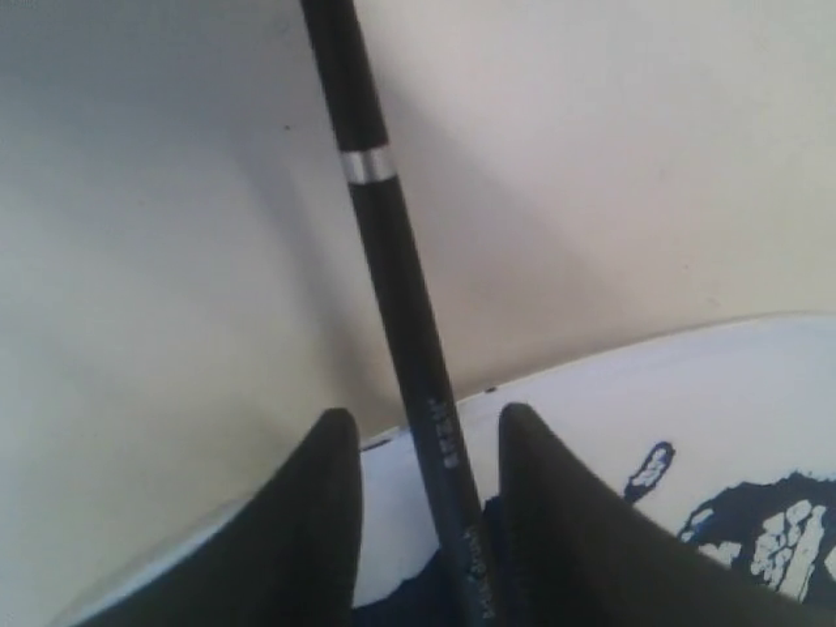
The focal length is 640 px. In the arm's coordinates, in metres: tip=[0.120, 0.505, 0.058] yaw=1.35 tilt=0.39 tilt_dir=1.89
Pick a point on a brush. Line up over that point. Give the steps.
Brush: pixel (392, 248)
Spot straight below the gripper: (371, 402)
Error right in the image ≈ -0.004 m
Error up in the image ≈ 0.040 m
Image right, in the arm's axes = (cos(yaw), sin(yaw)) = (cos(1.35), sin(1.35)) = (0.219, 0.976)
Image up, in the arm's axes = (-sin(yaw), cos(yaw)) = (-0.976, 0.219)
Move = error right * image right + error up * image up = -0.004 * (0.219, 0.976) + 0.040 * (-0.976, 0.219) = (-0.040, 0.005) m
Target = tip + move = (0.120, 0.505) + (-0.040, 0.005) = (0.080, 0.510) m
Distance to move = sqrt((-0.040)^2 + 0.005^2) = 0.040 m
Lined up before moving (within 0.02 m)? 0.040 >= 0.02, so no
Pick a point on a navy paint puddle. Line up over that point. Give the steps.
Navy paint puddle: pixel (771, 523)
Spot straight below the gripper: (371, 402)
Error right in the image ≈ 0.123 m
Error up in the image ≈ -0.047 m
Image right, in the arm's axes = (cos(yaw), sin(yaw)) = (cos(1.35), sin(1.35)) = (0.219, 0.976)
Image up, in the arm's axes = (-sin(yaw), cos(yaw)) = (-0.976, 0.219)
Move = error right * image right + error up * image up = 0.123 * (0.219, 0.976) + (-0.047) * (-0.976, 0.219) = (0.073, 0.110) m
Target = tip + move = (0.120, 0.505) + (0.073, 0.110) = (0.193, 0.615) m
Distance to move = sqrt(0.073^2 + 0.110^2) = 0.132 m
Lined up before moving (within 0.02 m)? 0.132 >= 0.02, so no
